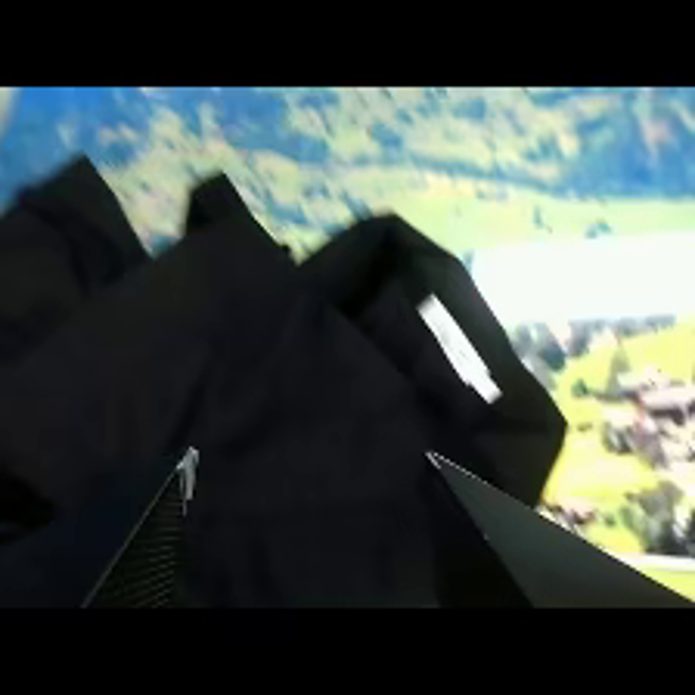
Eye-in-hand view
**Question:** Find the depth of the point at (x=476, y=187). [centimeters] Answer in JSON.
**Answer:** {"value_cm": 47.5}

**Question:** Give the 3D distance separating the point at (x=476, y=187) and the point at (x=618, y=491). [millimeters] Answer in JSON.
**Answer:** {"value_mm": 215}

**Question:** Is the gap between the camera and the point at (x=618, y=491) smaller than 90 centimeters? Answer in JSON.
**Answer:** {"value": true}

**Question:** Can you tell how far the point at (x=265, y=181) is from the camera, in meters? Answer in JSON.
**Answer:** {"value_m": 0.538}

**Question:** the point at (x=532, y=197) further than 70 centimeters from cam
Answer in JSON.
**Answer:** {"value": false}

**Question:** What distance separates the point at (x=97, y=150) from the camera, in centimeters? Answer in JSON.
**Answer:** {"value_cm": 60.6}

